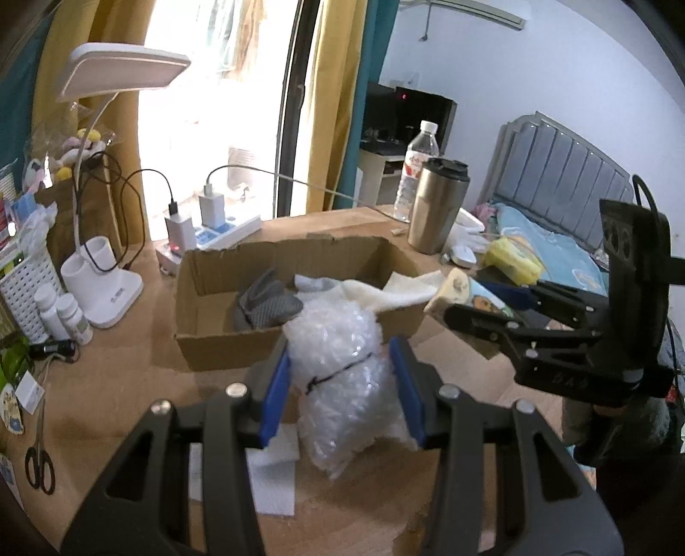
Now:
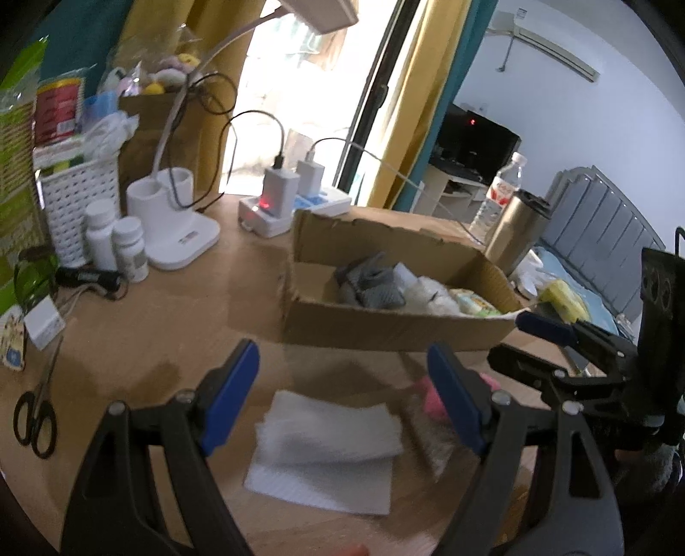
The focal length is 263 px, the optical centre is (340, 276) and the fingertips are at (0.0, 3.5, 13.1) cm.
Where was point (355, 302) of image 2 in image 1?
[245, 323]
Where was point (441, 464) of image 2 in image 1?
[333, 469]
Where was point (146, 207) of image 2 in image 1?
[77, 280]
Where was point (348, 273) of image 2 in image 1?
[240, 297]
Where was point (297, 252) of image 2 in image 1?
[197, 288]
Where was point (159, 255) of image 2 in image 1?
[97, 317]
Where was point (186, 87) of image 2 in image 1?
[78, 171]
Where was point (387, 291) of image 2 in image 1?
[271, 307]
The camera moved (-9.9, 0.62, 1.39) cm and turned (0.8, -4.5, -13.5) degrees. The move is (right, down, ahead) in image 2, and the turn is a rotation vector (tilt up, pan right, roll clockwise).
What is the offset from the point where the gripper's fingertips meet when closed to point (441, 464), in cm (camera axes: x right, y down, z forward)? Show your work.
In image 1: (333, 469)
Lens distortion: too large to triangulate
Depth by eye ≈ 14.5 cm
Right of the camera ≈ 7.4 cm
Down from the camera ≈ 13.7 cm
Offset = (right, down, depth) − fingertips = (7.4, 13.7, 14.5) − (0.0, 3.5, 13.1) = (7.4, 10.2, 1.4) cm
Between the fingers? no
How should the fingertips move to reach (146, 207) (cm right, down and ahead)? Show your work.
In image 1: (77, 280)
Lens distortion: too large to triangulate
Depth by eye ≈ 20.5 cm
Right of the camera ≈ -19.6 cm
Down from the camera ≈ -7.0 cm
Offset = (right, down, depth) − fingertips = (-19.6, -7.0, 20.5) − (0.0, 3.5, 13.1) = (-19.6, -10.5, 7.4) cm
Between the fingers? no
